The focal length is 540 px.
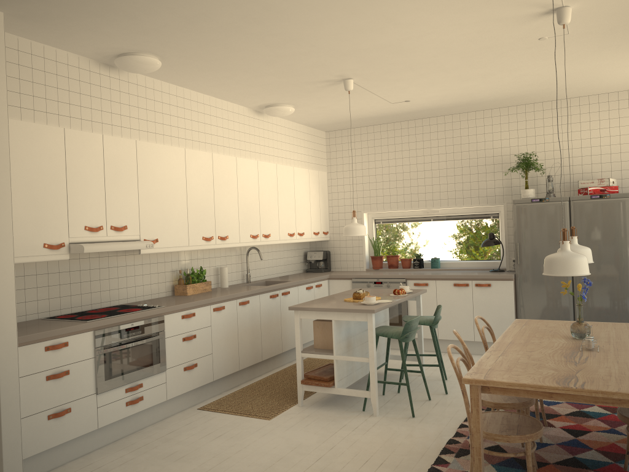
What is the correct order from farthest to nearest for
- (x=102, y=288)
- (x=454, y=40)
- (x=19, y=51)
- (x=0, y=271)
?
(x=102, y=288) → (x=454, y=40) → (x=19, y=51) → (x=0, y=271)

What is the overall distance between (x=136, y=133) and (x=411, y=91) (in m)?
2.78

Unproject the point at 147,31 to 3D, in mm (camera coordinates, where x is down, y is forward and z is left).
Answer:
(-1357, 3681, 1127)

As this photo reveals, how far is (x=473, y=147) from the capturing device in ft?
22.1

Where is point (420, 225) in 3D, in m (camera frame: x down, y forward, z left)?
(-0.08, 7.26, -1.41)

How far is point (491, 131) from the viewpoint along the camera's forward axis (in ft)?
21.8

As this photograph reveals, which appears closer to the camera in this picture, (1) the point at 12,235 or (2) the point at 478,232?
(1) the point at 12,235

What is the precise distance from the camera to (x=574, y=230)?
3581 mm

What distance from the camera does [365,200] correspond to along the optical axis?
293 inches

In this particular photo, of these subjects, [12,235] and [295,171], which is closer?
[12,235]

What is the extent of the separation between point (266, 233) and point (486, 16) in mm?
3428

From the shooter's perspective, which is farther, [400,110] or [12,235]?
[400,110]

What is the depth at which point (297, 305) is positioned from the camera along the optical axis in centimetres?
475

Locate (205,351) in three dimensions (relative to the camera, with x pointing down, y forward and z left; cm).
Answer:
(108, 490, 98)

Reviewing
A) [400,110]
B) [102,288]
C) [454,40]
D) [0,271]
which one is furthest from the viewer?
[400,110]

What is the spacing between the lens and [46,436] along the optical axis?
3502 millimetres

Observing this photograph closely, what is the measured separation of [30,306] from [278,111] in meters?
3.17

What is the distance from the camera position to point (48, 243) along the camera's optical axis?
12.5ft

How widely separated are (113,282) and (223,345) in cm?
116

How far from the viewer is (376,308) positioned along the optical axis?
434 centimetres

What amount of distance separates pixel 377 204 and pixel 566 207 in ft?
7.88

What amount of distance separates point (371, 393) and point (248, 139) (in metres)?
3.08

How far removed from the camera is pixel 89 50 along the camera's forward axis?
4001mm
